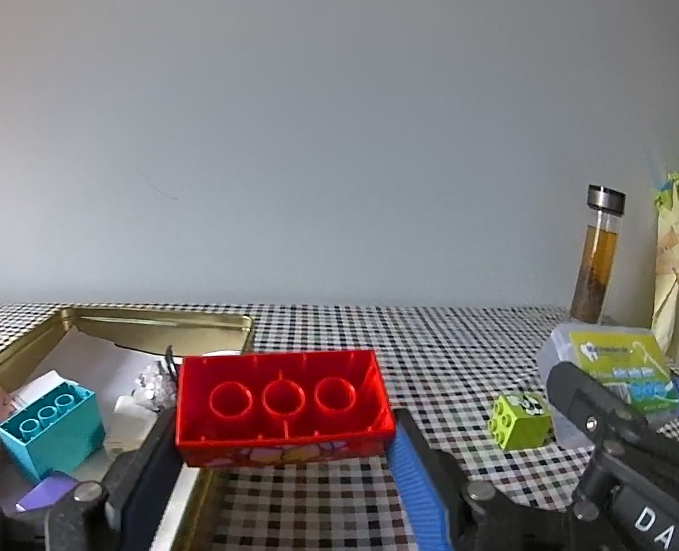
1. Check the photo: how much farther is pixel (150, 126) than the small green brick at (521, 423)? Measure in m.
0.176 m
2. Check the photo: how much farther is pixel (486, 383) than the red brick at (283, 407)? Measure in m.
0.224 m
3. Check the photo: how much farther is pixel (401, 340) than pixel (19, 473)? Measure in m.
0.273 m
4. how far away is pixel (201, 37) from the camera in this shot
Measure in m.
0.392 m
